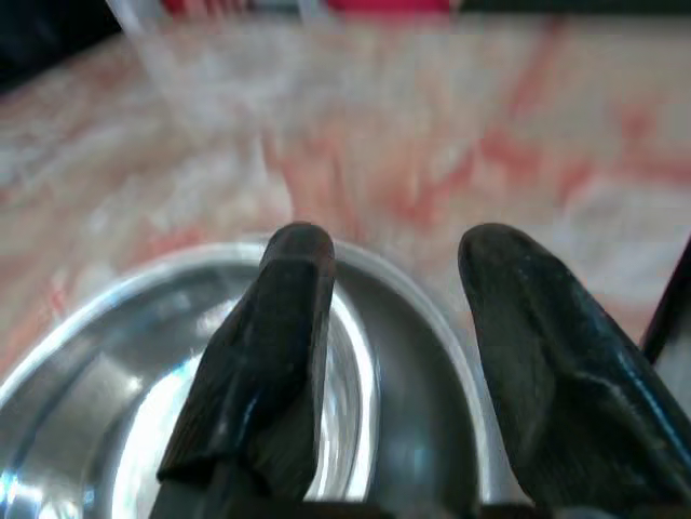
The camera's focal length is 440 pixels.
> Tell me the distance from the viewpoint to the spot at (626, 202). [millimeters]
about 214 millimeters
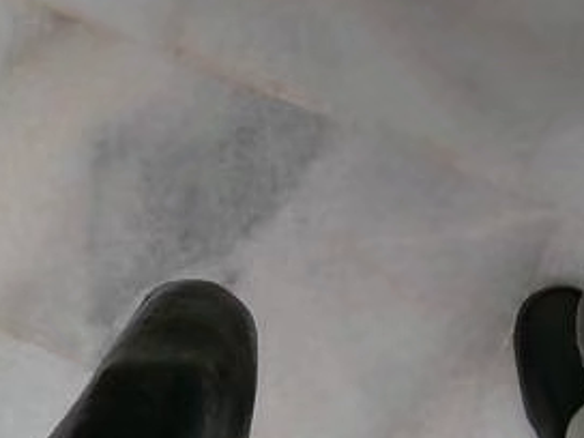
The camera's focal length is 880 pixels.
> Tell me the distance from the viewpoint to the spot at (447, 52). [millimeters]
about 636 millimeters
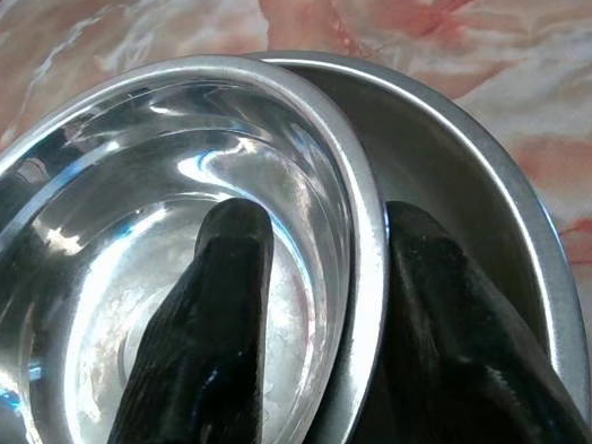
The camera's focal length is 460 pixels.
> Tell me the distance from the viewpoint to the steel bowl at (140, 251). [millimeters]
about 154 millimeters
